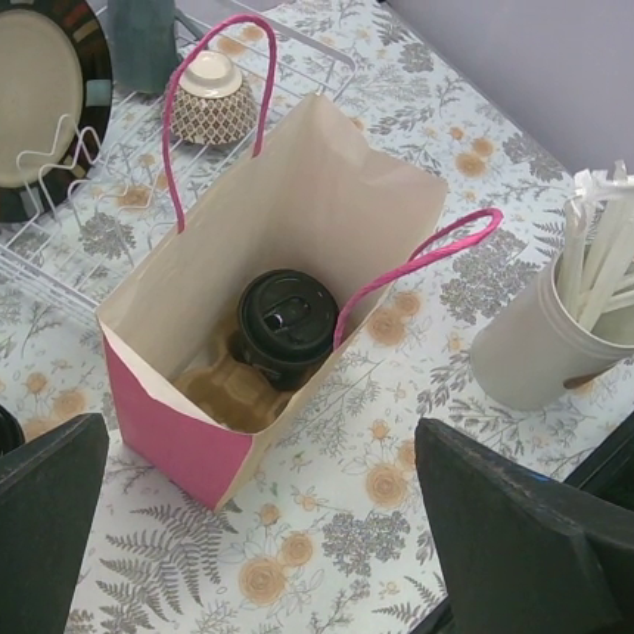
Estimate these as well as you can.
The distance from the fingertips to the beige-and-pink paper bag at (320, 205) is 13 in.
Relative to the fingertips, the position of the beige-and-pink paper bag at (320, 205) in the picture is higher.
